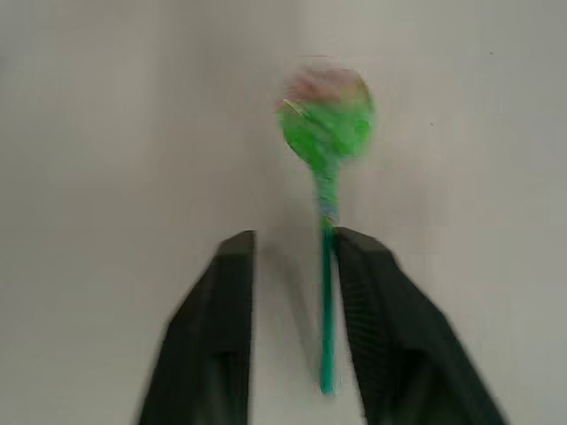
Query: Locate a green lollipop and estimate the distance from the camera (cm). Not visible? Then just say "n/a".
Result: (326, 125), 9.6 cm
